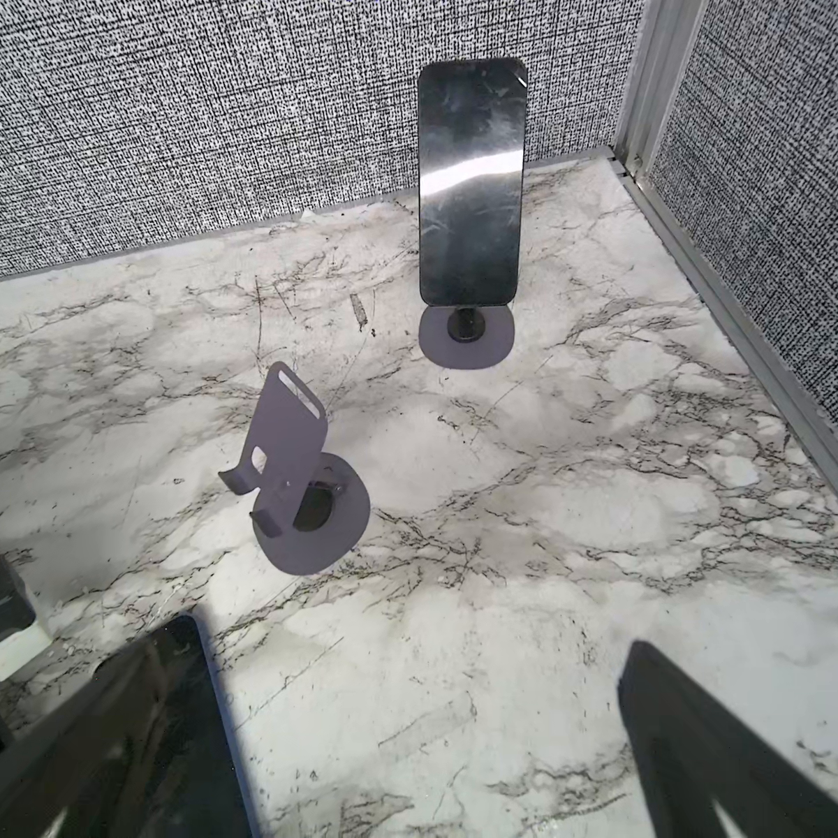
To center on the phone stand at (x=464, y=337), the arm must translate right.
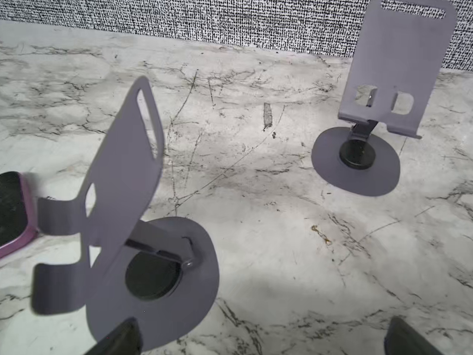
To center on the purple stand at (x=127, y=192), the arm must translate left.
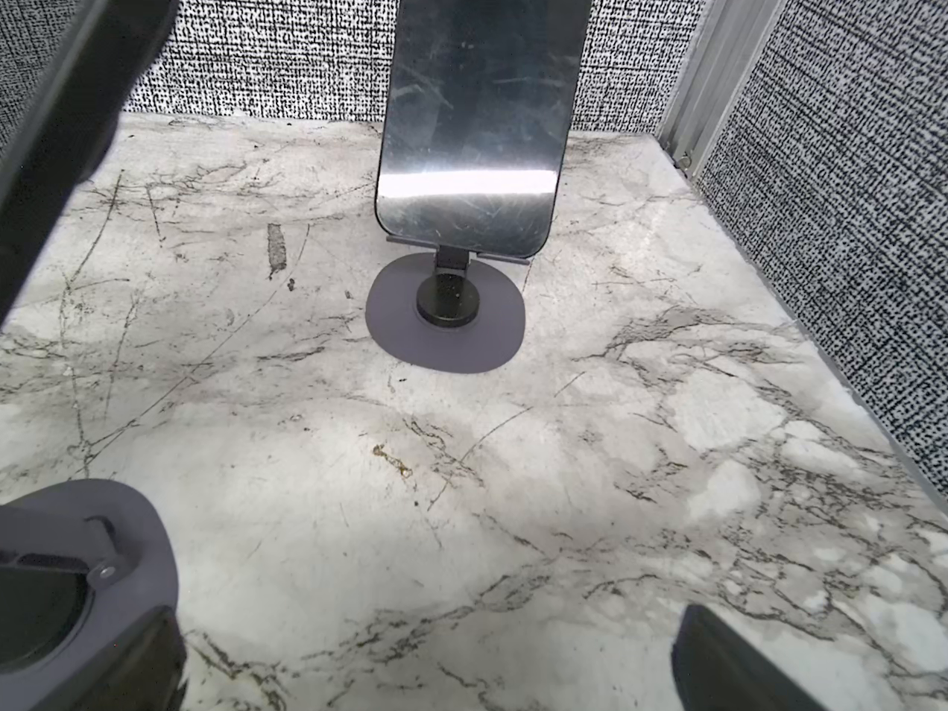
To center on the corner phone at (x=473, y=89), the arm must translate right.
